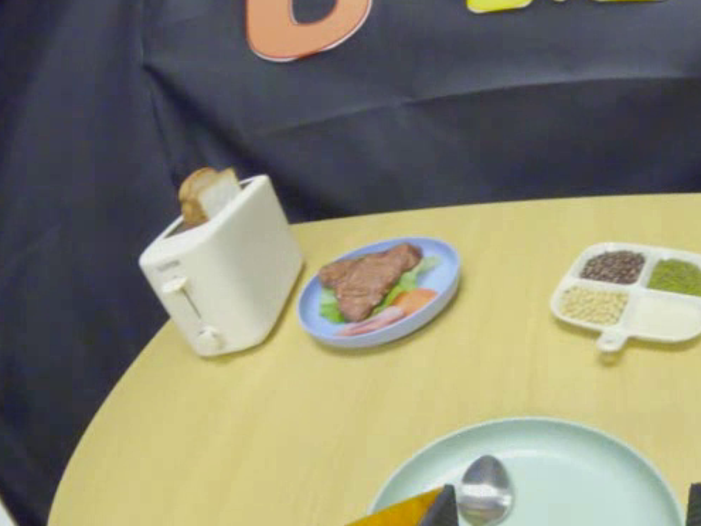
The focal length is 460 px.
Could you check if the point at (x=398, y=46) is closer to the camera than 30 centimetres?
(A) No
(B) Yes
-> A
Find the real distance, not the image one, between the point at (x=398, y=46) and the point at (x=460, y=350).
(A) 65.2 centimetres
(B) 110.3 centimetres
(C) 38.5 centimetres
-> A
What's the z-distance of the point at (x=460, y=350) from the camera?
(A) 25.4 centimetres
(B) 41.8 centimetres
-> B
